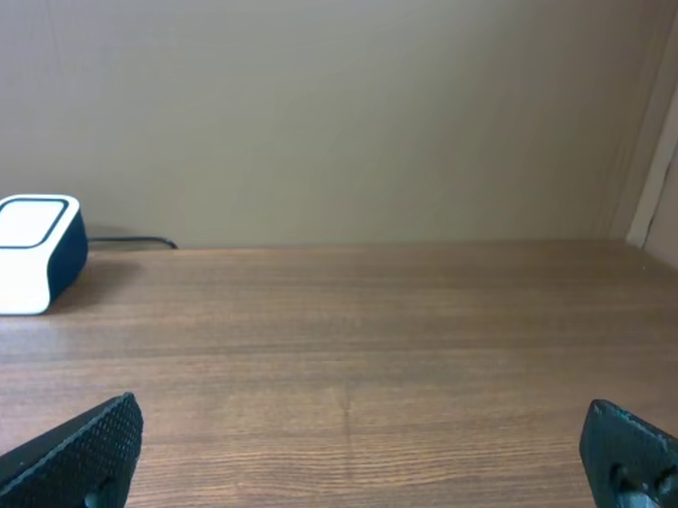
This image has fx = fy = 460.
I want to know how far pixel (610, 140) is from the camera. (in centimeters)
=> around 63.8 centimeters
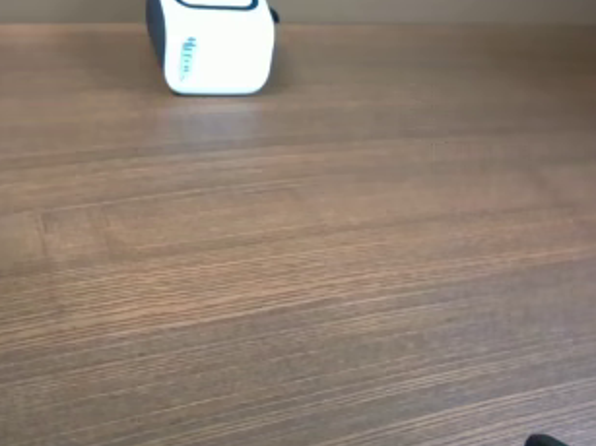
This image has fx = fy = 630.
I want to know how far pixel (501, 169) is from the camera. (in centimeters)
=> around 52.0 centimeters
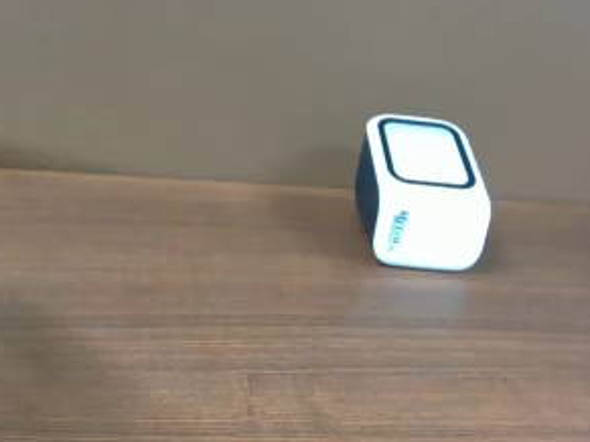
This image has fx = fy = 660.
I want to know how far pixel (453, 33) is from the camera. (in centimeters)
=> around 62.8 centimeters
